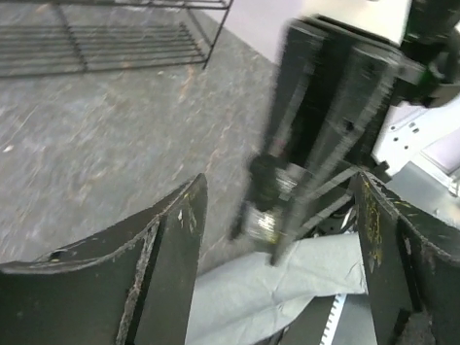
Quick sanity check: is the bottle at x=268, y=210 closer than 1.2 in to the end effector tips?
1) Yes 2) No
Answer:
2) No
